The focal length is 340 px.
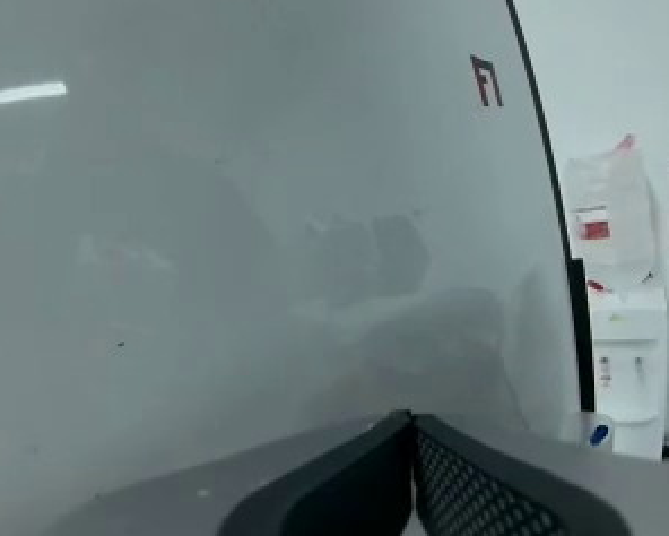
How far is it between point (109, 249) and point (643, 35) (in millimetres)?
1507

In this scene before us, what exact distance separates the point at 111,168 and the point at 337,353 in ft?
0.50

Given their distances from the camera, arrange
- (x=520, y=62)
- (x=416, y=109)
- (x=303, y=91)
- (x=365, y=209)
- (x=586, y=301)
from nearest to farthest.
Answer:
(x=303, y=91)
(x=365, y=209)
(x=416, y=109)
(x=520, y=62)
(x=586, y=301)

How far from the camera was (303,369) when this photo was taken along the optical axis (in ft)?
0.63

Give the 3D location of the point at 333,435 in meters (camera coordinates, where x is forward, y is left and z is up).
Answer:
(0.198, 0.003, -0.101)

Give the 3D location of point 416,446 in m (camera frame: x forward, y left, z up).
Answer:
(0.097, -0.024, -0.056)

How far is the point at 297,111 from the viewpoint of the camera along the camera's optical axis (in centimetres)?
19.1

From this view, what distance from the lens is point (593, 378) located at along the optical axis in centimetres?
45.7

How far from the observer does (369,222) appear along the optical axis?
0.723 ft

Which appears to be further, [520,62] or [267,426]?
[520,62]

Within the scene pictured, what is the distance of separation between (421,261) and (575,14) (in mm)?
1385

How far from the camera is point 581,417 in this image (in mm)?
399

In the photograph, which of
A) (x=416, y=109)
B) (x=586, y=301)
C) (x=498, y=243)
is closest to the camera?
(x=416, y=109)

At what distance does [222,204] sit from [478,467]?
0.15 meters

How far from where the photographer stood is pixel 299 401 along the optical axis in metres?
0.19

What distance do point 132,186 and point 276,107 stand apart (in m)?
0.09

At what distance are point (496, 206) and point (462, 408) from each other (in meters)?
0.20

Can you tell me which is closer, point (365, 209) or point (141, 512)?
point (141, 512)

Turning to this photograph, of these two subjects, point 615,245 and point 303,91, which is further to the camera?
point 615,245

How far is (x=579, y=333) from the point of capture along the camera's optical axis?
442mm

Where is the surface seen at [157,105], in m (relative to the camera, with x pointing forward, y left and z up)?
(0.149, 0.087, 0.075)

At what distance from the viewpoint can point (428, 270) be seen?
25.1cm

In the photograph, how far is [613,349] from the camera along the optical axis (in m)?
0.88
